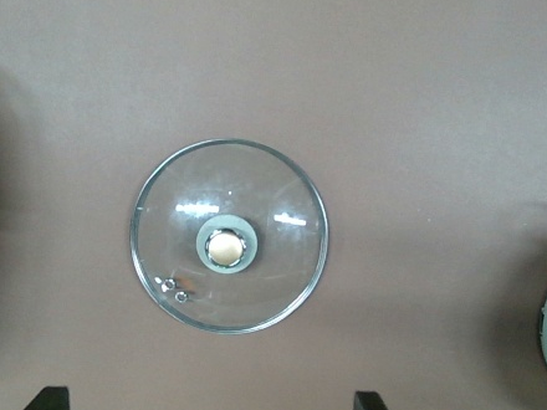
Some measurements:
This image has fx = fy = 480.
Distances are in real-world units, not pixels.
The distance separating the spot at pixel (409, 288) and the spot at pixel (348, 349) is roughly 11cm.
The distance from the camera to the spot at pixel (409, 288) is 61cm.
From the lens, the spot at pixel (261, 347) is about 60cm away.
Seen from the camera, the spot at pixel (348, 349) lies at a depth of 61cm.
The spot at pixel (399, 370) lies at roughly 62cm from the camera.
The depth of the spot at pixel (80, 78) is 56cm.
